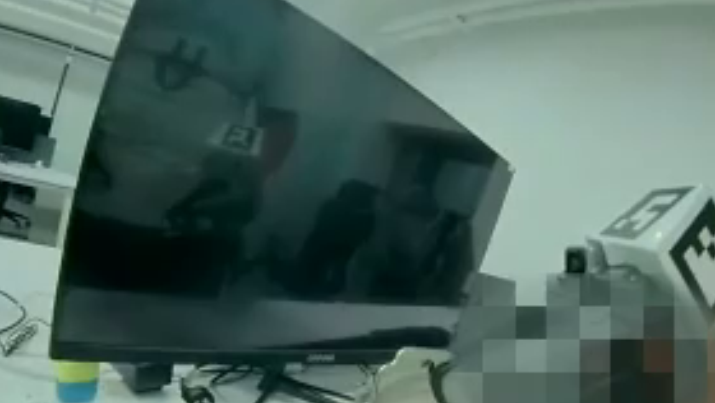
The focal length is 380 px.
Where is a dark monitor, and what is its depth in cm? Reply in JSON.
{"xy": [274, 205], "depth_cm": 38.3}
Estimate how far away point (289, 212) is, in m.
0.397
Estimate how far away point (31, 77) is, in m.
2.517
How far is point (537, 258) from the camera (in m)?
2.353
